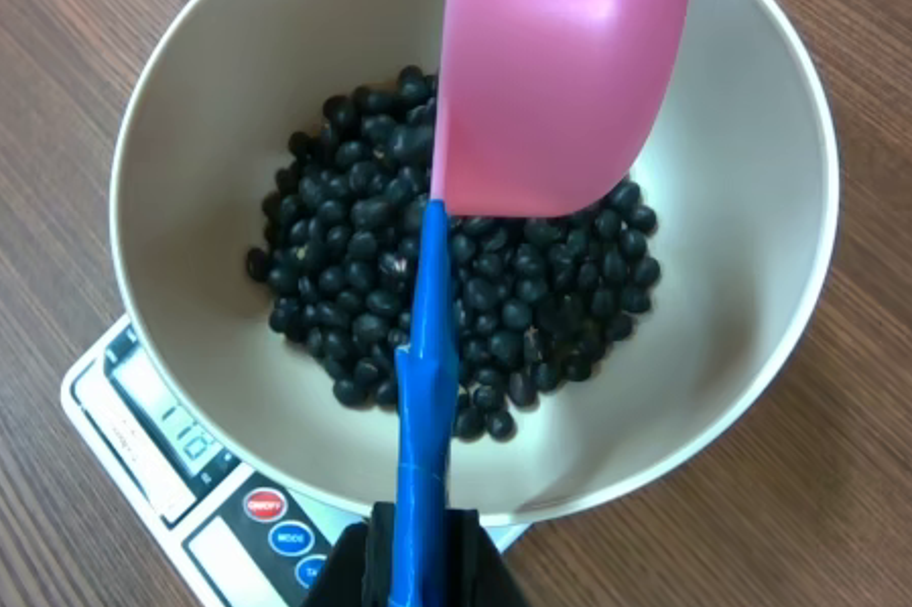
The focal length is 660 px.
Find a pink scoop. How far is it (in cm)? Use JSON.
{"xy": [563, 19], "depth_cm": 10.4}
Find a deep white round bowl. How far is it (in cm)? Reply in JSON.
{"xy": [307, 23], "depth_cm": 19.6}
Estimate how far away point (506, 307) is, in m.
0.19
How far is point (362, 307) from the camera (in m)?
0.20
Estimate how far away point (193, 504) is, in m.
0.22
